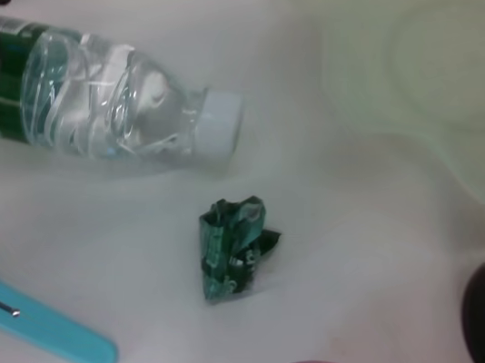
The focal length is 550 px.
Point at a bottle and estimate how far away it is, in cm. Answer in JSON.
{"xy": [74, 93], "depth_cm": 25.1}
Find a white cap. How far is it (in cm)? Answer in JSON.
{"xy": [217, 128], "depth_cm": 25.6}
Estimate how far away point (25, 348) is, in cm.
24.8
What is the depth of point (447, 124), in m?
0.292
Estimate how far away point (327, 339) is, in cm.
24.8
